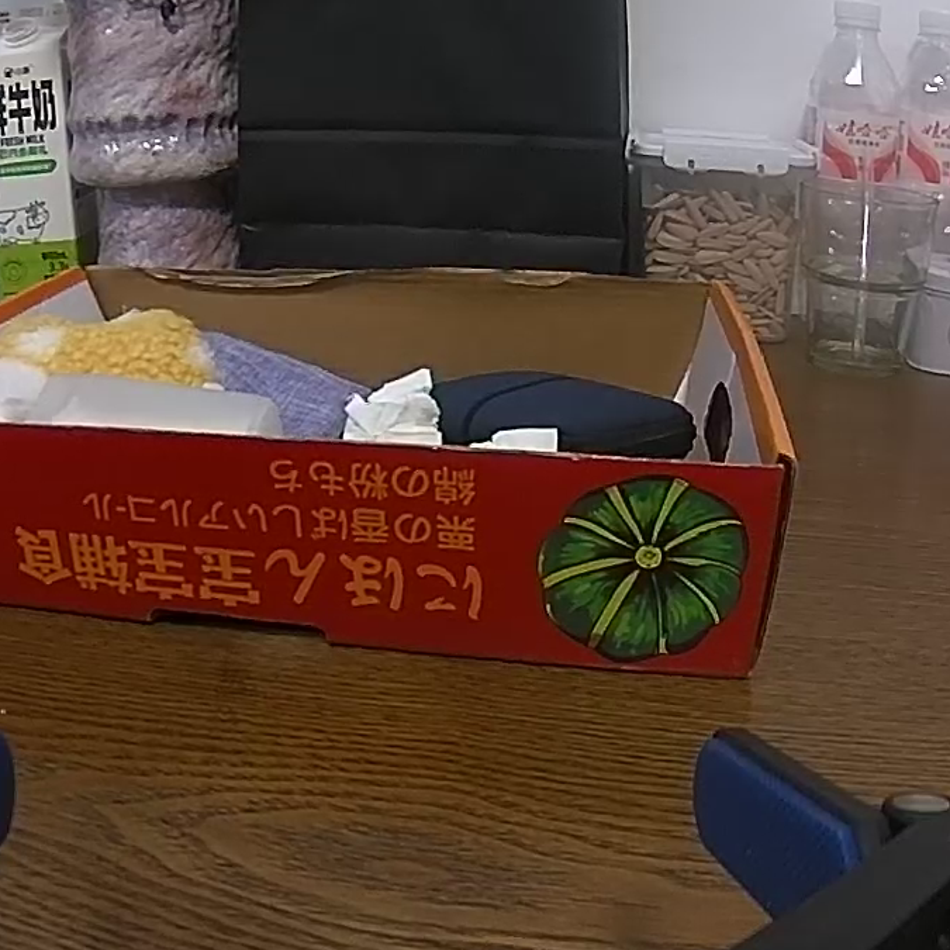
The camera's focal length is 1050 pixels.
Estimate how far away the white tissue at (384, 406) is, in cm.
38.1
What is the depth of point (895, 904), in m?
0.069
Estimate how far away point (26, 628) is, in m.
0.345
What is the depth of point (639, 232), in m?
0.634
